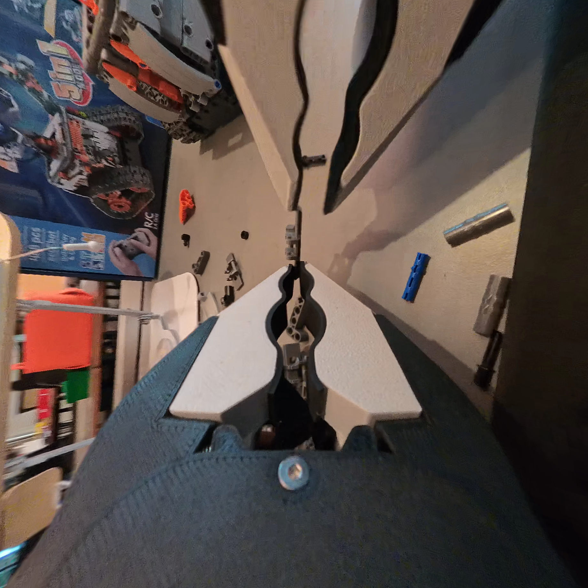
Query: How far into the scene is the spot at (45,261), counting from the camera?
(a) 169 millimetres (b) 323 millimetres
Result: b
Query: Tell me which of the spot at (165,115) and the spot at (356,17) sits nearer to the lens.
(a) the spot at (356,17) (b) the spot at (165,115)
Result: a
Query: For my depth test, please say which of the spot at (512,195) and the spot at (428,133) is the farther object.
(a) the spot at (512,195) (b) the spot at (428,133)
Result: b
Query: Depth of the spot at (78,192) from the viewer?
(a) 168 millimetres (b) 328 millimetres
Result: b
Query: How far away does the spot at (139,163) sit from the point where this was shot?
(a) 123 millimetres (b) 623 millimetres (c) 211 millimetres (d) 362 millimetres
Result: d
